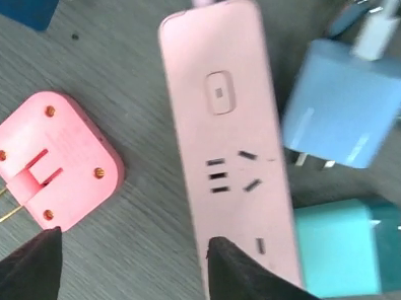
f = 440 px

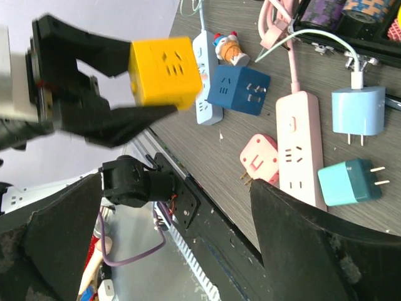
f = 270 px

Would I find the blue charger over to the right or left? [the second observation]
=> right
